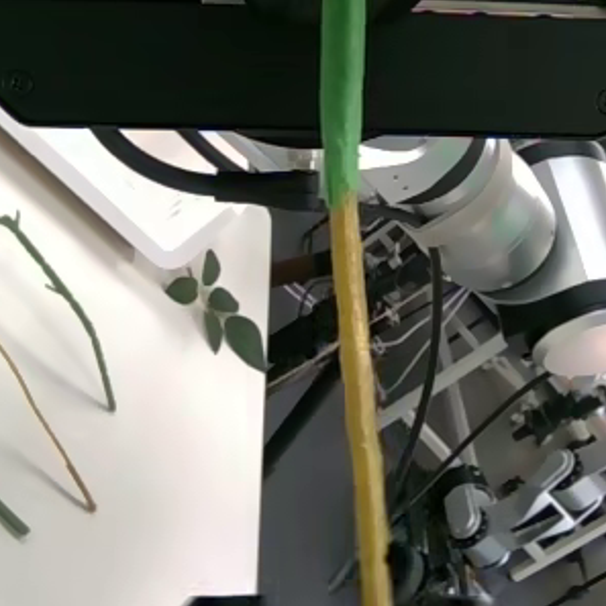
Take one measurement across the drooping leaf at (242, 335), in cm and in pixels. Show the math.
Physical size ≈ 6.0 cm
Endpoints: (226, 319), (264, 357)
Apparent size = √((264 - 226)² + (357 - 319)²) = 54 px
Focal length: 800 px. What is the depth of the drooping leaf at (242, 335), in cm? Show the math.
Distance from the camera = focal length · physical size / apparent size = 800 · 6.0 / 54 = 88.9 cm
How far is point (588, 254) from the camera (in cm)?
43.6
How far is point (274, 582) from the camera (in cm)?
195.0
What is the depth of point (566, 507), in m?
2.344
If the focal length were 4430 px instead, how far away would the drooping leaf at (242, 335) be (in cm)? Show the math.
Distance from the camera = focal length · physical size / apparent size = 4430 · 6.0 / 54 = 492.2 cm
